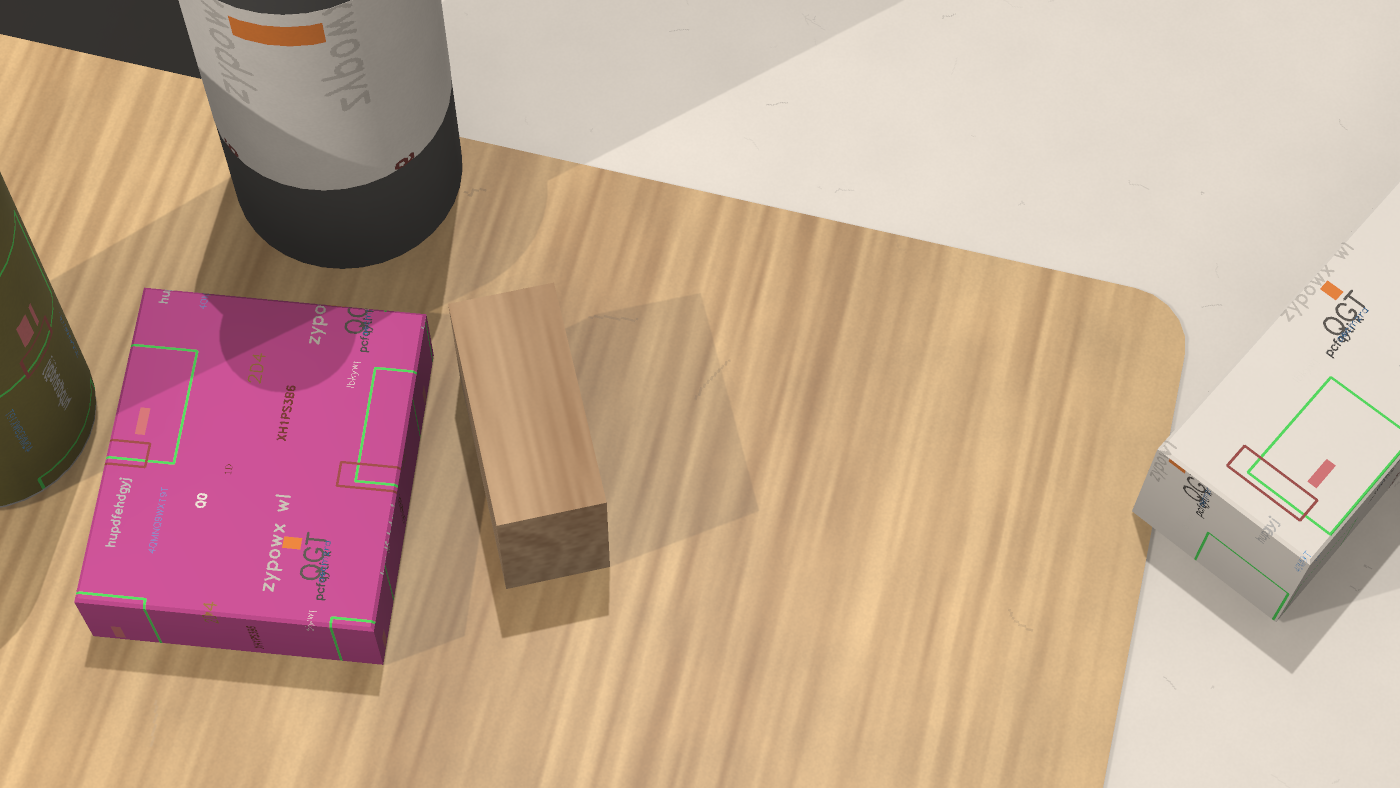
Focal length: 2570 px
Is the box at pixel (258, 477) less than 100 centimetres away from where the picture was taken?
yes
So how far away from us is the block at pixel (531, 435) in this picture in centimetres? A rough figure will do.
around 60 centimetres
the depth at the spot at pixel (542, 761) in centimetres? A rough figure will do.
around 61 centimetres
is the spot at pixel (1091, 311) further away than 30 centimetres from cam
yes
how far is it the box at pixel (258, 477) to the block at pixel (531, 435)
Give it in centimetres. A rough figure will do.
around 7 centimetres
From the camera, how far is the spot at pixel (1256, 115) in centimetres? A rough figure will do.
around 69 centimetres
What's the depth of the spot at pixel (212, 647) in this frame in centimetres? A rough figure will do.
around 62 centimetres
What's the depth of the spot at pixel (763, 424) in this frame in centimetres? A rough figure will do.
around 65 centimetres
